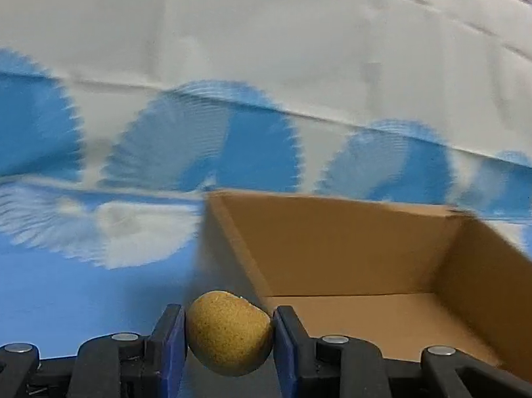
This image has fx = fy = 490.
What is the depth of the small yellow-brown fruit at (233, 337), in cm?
14.2
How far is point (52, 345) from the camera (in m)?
0.372
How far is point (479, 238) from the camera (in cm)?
45.5
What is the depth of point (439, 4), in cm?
72.0
